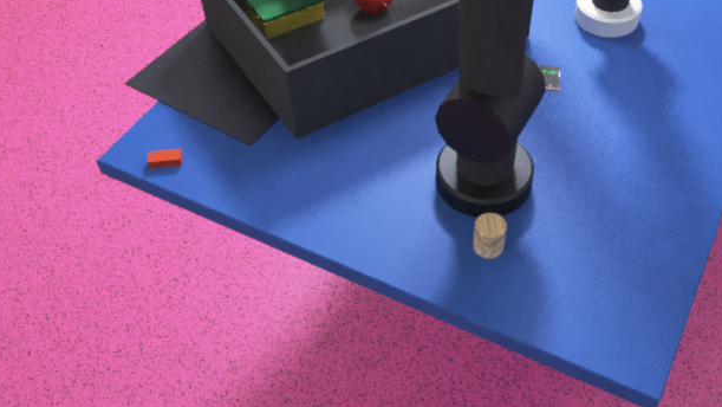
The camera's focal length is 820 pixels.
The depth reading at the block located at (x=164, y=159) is 108.8 centimetres.
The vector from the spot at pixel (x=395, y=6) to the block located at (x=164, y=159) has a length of 44.9 centimetres.
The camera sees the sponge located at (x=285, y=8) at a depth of 123.6 centimetres.
